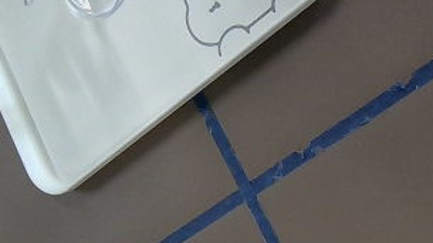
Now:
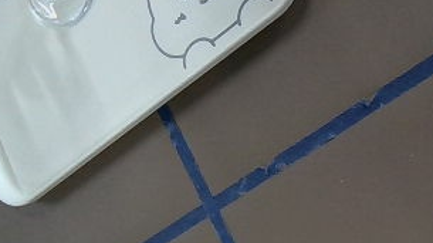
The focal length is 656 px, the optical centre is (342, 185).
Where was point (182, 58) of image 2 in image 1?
[217, 46]
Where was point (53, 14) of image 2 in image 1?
[87, 6]
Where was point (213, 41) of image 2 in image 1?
[248, 29]
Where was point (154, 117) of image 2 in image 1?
[189, 105]
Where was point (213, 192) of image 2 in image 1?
[249, 177]
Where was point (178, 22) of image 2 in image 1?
[212, 10]
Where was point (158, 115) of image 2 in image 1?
[193, 103]
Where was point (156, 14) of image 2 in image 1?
[191, 3]
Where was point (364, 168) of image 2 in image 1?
[400, 150]
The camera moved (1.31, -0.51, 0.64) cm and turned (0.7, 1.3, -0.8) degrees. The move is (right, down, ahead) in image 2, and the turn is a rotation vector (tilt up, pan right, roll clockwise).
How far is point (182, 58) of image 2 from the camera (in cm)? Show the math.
In image 1: (217, 46)
Lens distortion: small
Without the rotation = (217, 46) rotated by (-0.7, -1.3, 0.8) degrees = (204, 52)
Disparity in x = 204 - 182 = 22 px
Pixels from centre = 204 - 342 = -138 px
Depth = (focal length * move right - pixels from centre * move ahead) / disparity = (656 * 1.31 - (-138) * 0.64) / 22 = (859.36 - (-88.32)) / 22 = 947.68 / 22 = 43.1 cm
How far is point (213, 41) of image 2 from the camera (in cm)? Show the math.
In image 1: (248, 29)
Lens distortion: small
Without the rotation = (248, 29) rotated by (-0.7, -1.3, 0.8) degrees = (235, 36)
Disparity in x = 235 - 213 = 22 px
Pixels from centre = 235 - 342 = -107 px
Depth = (focal length * move right - pixels from centre * move ahead) / disparity = (656 * 1.31 - (-107) * 0.64) / 22 = (859.36 - (-68.48)) / 22 = 927.84 / 22 = 42.2 cm
